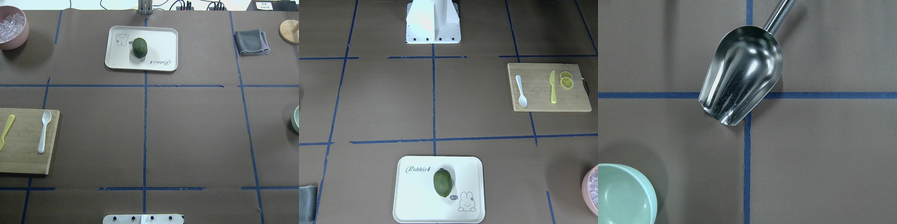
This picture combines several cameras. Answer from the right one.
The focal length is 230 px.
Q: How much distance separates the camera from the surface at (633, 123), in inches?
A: 14.8
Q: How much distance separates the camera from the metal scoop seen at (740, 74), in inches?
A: 13.4
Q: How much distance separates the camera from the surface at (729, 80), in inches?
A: 13.5
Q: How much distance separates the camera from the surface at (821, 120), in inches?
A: 13.7
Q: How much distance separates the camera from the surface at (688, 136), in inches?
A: 14.4
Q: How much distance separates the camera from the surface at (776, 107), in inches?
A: 13.9
